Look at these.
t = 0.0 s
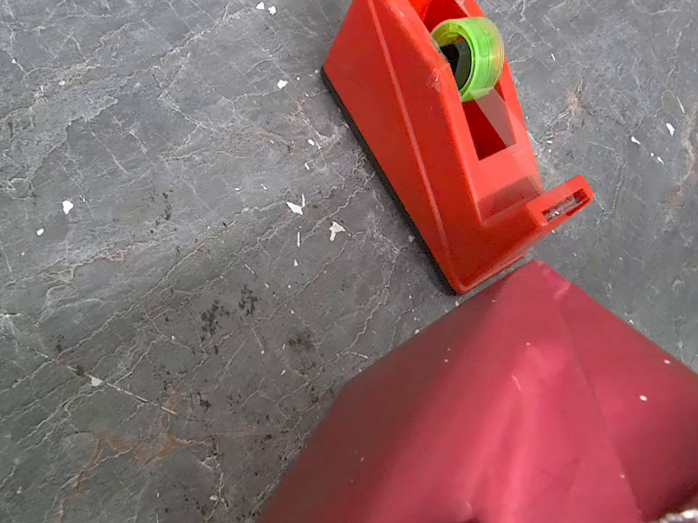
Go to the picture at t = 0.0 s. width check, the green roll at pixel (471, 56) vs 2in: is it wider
no
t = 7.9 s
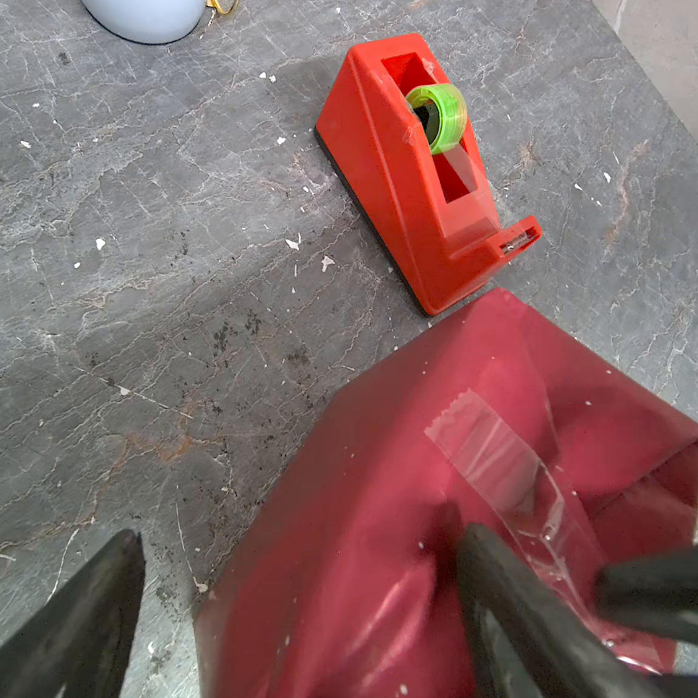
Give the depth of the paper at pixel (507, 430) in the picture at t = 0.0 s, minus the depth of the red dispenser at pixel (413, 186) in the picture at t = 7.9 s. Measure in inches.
-5.4in
